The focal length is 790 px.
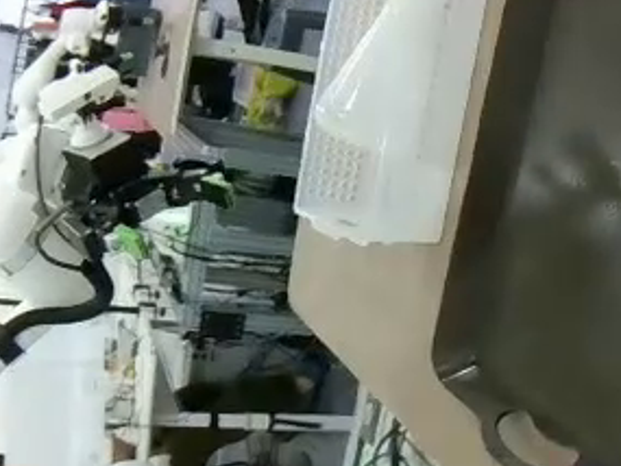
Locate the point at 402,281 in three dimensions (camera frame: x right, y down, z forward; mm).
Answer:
(88, 47, 760)

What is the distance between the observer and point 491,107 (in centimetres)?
58.8

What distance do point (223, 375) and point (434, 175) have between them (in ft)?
7.814

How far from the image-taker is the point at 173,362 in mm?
2728

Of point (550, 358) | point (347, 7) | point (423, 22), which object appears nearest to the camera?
point (550, 358)

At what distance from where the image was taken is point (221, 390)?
291.8cm

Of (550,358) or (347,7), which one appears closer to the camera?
(550,358)

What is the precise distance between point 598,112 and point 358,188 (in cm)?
37.9

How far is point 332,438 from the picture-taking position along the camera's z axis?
10.069 ft

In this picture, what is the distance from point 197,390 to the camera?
9.398 feet

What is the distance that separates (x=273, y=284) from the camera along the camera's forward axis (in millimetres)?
2918

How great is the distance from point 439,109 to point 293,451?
2957 millimetres

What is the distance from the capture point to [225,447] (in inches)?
123.55

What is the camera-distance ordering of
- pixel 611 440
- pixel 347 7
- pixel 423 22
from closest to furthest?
pixel 611 440, pixel 423 22, pixel 347 7

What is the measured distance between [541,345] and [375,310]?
0.292 m

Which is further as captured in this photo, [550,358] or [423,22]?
[423,22]

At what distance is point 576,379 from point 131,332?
247.2cm

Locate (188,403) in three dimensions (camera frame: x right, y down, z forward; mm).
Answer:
(-437, 590, 2720)

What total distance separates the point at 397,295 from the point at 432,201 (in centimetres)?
12.3

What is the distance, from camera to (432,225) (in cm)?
68.5

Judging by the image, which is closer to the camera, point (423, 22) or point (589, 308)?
point (589, 308)

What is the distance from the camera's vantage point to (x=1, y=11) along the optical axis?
5341 mm

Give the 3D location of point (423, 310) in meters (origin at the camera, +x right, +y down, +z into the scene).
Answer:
(0.102, 0.069, 0.707)
